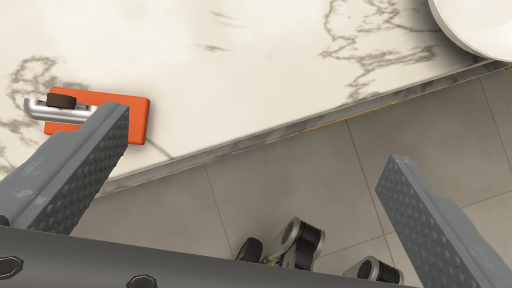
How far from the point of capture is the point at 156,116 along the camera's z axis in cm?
45.7

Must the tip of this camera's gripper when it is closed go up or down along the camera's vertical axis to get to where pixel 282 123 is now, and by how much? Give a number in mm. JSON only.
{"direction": "up", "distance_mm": 30}

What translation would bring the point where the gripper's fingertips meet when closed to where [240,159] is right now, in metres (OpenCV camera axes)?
(-0.063, 0.059, 1.246)

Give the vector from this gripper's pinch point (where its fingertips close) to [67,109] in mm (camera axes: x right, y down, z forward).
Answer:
(-188, -37, 196)

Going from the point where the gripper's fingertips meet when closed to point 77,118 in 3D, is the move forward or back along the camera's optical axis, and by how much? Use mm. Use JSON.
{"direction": "forward", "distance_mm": 196}

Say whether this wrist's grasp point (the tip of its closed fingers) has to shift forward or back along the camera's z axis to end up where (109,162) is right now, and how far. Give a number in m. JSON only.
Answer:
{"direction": "back", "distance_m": 0.023}

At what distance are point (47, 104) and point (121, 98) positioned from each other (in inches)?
4.22

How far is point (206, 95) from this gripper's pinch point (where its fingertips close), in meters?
0.324

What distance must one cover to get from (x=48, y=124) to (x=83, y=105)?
8.3cm

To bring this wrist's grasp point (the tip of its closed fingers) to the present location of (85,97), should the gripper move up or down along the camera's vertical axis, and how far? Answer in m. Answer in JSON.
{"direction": "up", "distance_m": 0.060}

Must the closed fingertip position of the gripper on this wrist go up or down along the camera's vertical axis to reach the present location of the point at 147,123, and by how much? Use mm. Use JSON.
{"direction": "up", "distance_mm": 29}

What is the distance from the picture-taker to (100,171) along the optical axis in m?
0.121

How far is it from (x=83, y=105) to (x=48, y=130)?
0.085 meters

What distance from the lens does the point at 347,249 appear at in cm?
140.1

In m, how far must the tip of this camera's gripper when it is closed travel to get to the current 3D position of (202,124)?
0.317

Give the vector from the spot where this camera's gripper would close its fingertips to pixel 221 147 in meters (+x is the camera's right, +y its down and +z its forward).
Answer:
(-0.050, 0.002, 0.347)

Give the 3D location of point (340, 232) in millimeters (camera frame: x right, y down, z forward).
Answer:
(335, 351, 1404)

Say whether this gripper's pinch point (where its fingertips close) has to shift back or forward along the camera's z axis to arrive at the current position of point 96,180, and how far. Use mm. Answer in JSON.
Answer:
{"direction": "back", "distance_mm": 35}

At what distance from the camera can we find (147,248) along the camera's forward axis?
0.063 m

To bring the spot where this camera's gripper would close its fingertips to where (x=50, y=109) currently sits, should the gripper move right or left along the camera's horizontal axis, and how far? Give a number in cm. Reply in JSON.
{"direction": "left", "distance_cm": 20.3}
